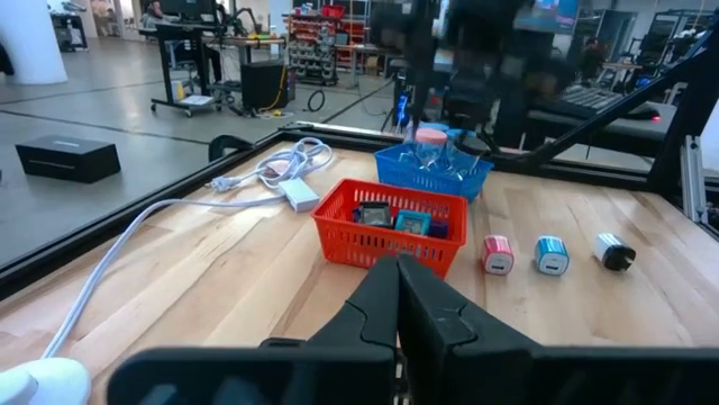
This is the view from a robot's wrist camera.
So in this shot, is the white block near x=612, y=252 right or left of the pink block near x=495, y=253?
right

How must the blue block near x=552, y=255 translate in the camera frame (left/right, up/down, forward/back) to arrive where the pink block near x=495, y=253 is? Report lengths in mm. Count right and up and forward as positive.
[-64, 4, -8]

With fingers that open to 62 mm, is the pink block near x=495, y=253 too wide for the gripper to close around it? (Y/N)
N

